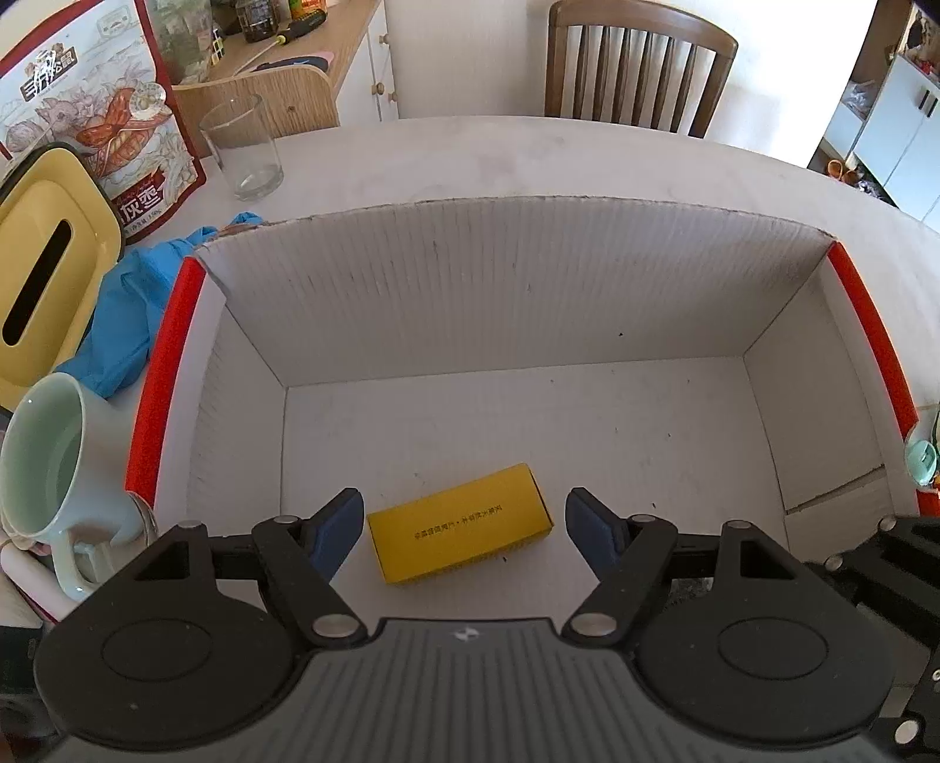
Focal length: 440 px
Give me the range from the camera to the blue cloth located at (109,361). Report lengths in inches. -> 8.3 in
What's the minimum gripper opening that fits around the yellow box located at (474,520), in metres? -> 0.029 m
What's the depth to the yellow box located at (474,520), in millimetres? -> 166 mm
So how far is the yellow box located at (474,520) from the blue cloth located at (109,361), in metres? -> 0.242 m
